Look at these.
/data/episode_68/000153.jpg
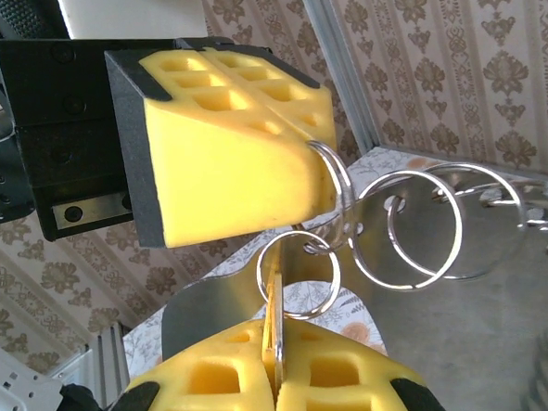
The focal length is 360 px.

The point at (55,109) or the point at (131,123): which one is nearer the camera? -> the point at (131,123)
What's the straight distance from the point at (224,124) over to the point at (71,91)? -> about 67 mm
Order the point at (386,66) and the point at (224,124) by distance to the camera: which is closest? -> the point at (224,124)
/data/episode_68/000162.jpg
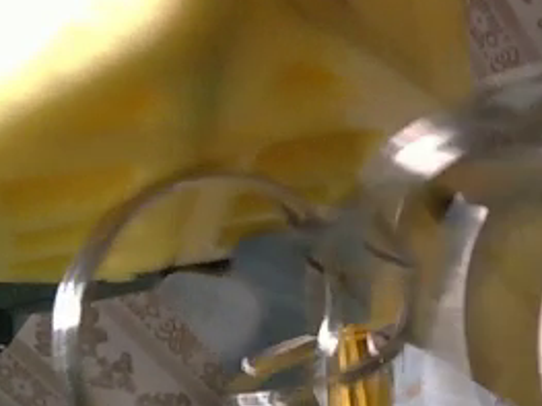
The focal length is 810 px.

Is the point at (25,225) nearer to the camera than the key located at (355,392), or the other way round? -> the point at (25,225)
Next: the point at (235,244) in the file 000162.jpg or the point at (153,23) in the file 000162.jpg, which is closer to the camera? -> the point at (153,23) in the file 000162.jpg
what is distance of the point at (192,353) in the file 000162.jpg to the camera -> about 824 mm
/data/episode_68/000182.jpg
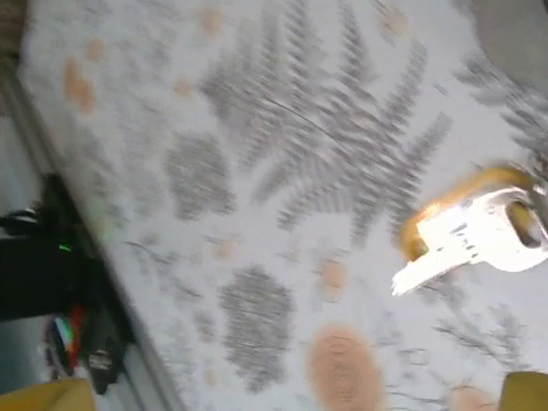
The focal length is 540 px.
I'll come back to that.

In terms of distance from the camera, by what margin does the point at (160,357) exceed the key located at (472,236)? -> about 169 mm
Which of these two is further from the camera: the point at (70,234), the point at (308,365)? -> the point at (70,234)
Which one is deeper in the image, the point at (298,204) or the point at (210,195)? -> the point at (210,195)
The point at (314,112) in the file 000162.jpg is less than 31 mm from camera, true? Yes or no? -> no
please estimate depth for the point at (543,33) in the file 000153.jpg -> about 476 mm
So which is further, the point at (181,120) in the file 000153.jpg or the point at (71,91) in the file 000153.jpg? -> the point at (71,91) in the file 000153.jpg
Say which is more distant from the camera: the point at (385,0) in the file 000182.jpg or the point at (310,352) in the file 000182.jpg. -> the point at (310,352) in the file 000182.jpg
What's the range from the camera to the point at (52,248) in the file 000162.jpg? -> about 68 mm
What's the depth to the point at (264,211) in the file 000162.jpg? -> about 71 mm
